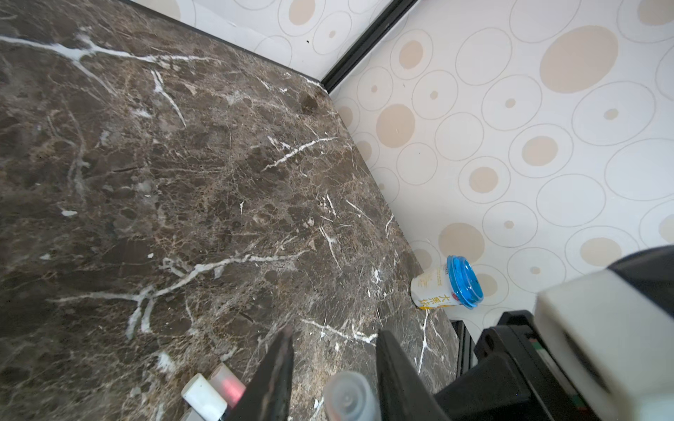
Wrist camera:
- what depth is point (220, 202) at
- About 25.9 centimeters
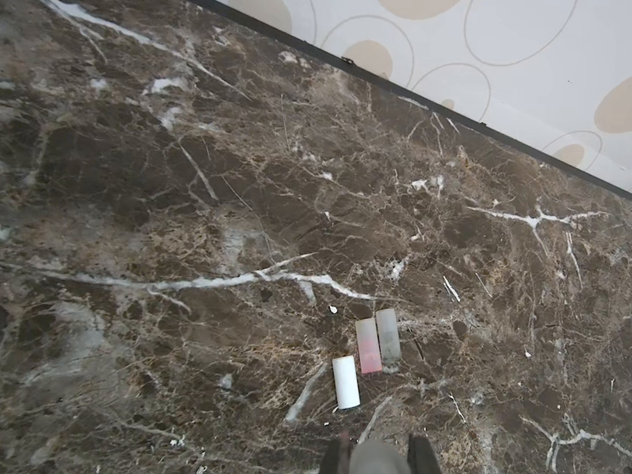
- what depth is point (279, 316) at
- About 24.1 centimeters
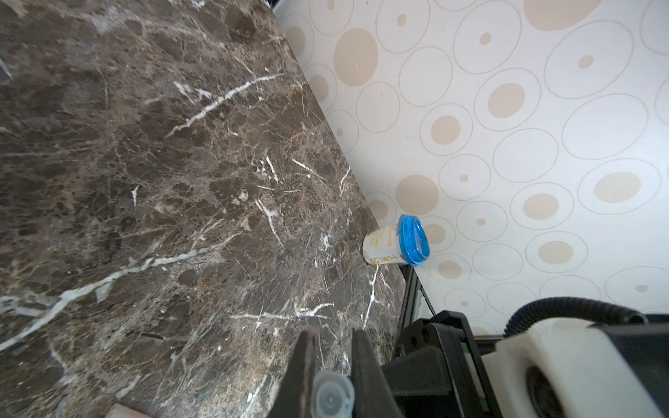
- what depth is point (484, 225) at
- About 56.1 centimeters
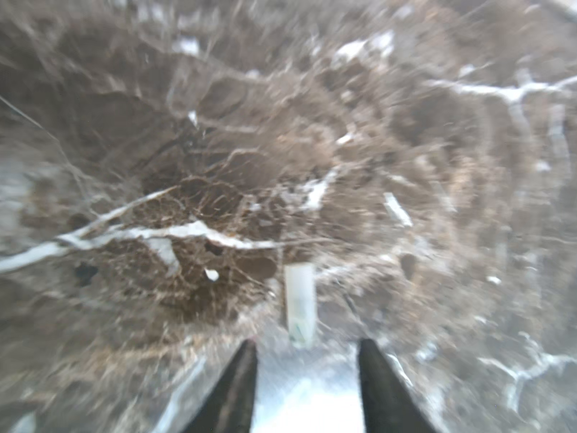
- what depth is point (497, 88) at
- About 19.1 centimeters
